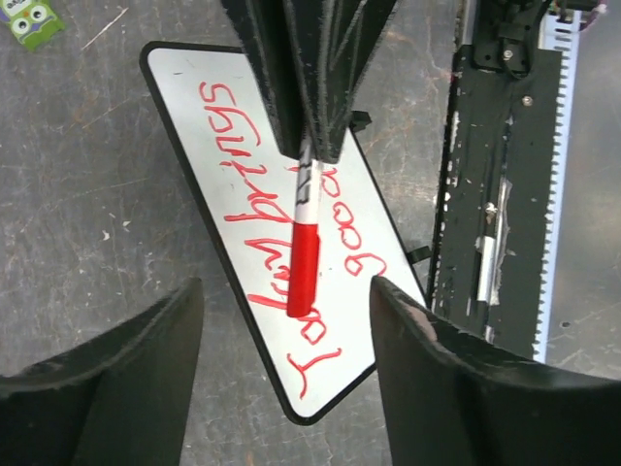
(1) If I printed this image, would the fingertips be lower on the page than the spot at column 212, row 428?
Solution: No.
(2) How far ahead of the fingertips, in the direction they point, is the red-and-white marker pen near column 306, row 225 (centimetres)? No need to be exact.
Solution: That'd be 3 cm.
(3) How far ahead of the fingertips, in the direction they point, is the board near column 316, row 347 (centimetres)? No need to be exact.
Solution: That'd be 5 cm.
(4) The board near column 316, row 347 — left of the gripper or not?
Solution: no
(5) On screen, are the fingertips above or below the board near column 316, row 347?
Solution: The fingertips appear above the board near column 316, row 347 in the photo.
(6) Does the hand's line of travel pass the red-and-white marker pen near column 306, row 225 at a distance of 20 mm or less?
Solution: yes
